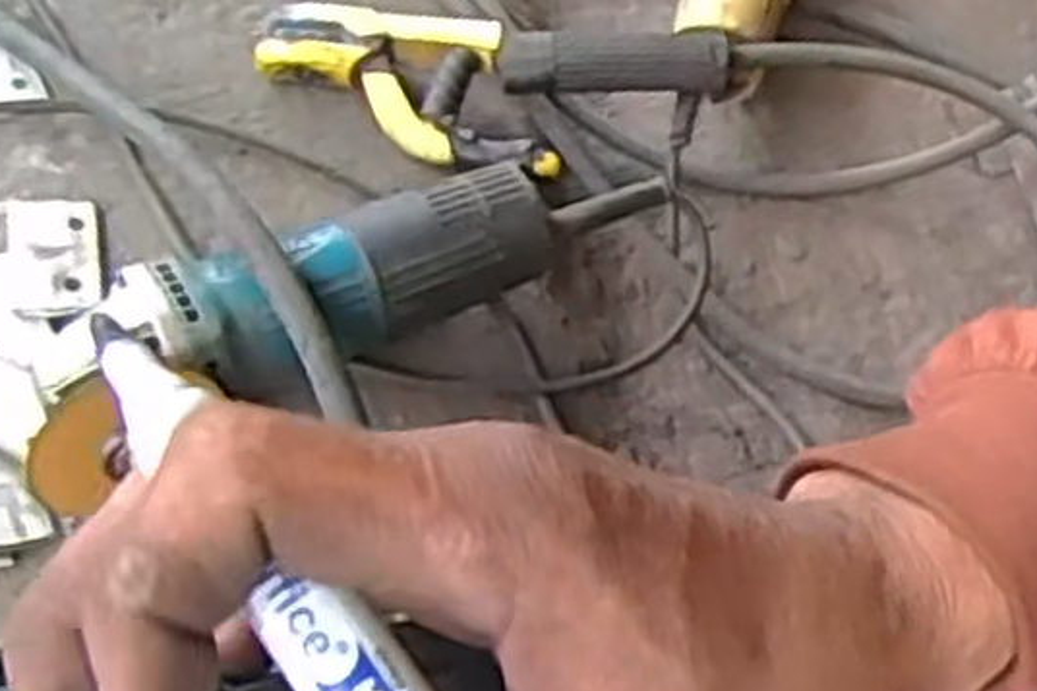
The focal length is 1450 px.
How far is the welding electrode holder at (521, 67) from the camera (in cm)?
77.3
